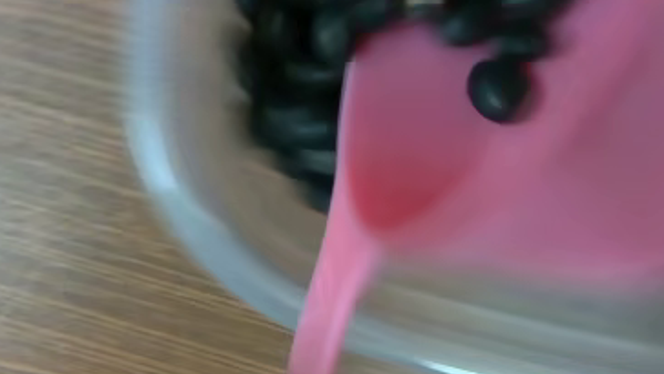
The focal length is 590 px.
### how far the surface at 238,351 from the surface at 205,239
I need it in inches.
About 1.7 in

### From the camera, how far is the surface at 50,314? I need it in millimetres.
About 185 mm

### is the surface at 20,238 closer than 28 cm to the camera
Yes

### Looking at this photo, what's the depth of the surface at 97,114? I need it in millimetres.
About 156 mm

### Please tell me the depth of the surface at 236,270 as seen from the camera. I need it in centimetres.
About 17.6 cm

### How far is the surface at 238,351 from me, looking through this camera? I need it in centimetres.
About 18.9 cm

